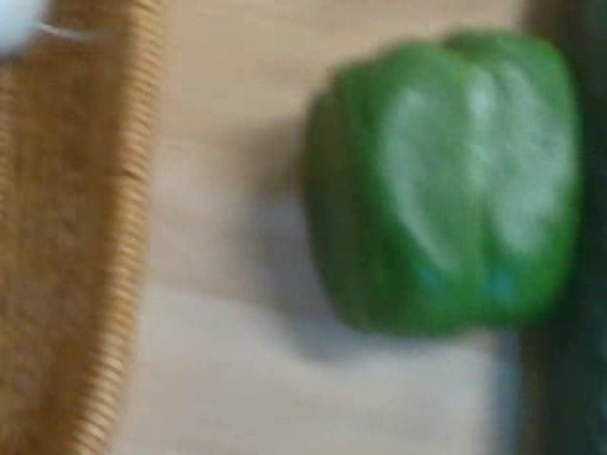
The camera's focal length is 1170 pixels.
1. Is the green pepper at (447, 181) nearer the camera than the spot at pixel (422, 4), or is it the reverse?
the green pepper at (447, 181)
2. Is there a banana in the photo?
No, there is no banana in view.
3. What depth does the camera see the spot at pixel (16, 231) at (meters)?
0.342 m
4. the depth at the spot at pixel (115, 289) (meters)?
0.280 m
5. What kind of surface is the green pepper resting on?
A light, wood-look surface
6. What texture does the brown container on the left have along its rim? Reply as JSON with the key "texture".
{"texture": "woven"}
